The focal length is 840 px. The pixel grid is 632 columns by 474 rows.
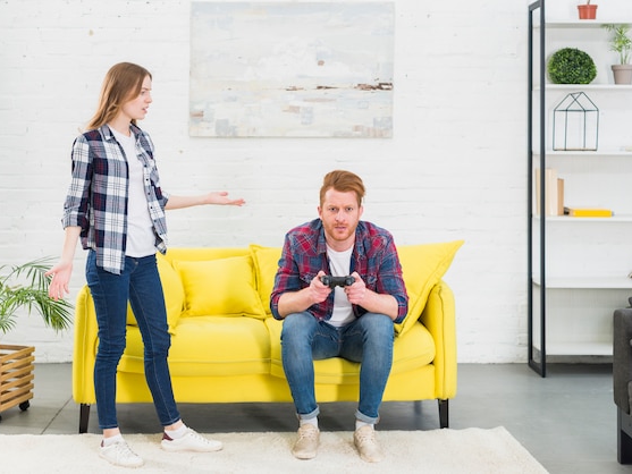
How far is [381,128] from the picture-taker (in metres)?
4.68

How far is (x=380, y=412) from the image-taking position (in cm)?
378

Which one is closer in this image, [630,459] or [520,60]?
[630,459]

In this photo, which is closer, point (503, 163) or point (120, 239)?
point (120, 239)

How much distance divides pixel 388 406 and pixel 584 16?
7.79 ft

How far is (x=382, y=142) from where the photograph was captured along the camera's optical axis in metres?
4.70

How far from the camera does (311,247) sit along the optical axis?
331cm

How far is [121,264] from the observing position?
2.92 meters

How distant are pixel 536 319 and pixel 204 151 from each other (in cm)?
212

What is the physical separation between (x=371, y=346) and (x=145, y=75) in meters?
1.29

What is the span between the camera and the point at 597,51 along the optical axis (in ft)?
15.5

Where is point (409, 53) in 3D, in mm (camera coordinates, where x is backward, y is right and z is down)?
(-4688, 519, -1023)

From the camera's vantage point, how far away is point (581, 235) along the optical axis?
481cm

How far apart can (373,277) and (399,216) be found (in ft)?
4.82

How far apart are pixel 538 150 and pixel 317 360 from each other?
2041 millimetres

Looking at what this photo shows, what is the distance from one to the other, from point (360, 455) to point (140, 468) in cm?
80

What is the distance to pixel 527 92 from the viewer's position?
4.73 m

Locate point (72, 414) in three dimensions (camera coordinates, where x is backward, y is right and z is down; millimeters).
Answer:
(-3698, -1078, 784)

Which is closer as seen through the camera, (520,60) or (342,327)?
(342,327)

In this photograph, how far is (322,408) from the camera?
3.83 meters

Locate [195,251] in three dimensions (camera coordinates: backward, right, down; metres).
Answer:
(-4.08, -0.59, 0.07)
